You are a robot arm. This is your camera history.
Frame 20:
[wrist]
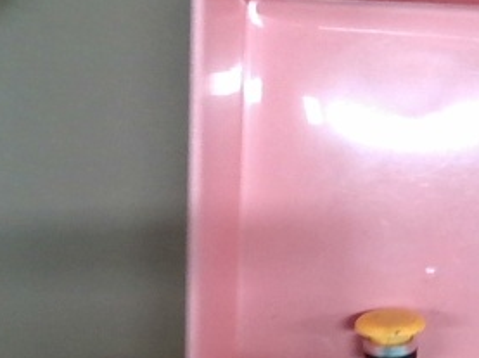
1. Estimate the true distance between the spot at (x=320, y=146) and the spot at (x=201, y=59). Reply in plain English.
About 0.112 metres apart.
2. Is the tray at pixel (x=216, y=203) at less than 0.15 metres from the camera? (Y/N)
N
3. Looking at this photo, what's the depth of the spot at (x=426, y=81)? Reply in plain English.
I'd say 0.366 metres.
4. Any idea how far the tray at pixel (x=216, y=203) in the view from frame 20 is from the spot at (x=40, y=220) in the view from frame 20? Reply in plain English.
Roughly 0.127 metres.
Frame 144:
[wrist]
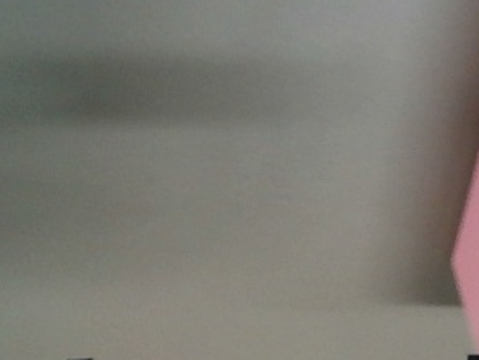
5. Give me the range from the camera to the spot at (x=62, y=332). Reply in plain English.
About 0.467 metres from the camera.
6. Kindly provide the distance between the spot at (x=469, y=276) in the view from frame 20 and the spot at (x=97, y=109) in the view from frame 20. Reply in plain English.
About 0.229 metres apart.
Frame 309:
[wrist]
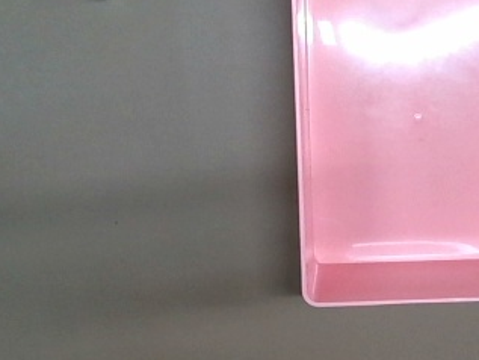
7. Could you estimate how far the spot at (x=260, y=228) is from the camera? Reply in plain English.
I'd say 0.619 metres.
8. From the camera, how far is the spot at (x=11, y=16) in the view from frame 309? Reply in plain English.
Close to 0.616 metres.
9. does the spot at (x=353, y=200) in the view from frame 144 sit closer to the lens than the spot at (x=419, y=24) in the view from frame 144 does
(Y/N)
N
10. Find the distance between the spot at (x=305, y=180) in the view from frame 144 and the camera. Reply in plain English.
0.398 metres.
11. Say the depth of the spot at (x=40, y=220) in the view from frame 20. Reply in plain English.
I'd estimate 0.397 metres.
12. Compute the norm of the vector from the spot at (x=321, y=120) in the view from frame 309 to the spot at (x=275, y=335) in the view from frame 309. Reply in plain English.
They're about 0.239 metres apart.
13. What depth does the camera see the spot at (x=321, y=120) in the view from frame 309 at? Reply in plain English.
0.591 metres or so.
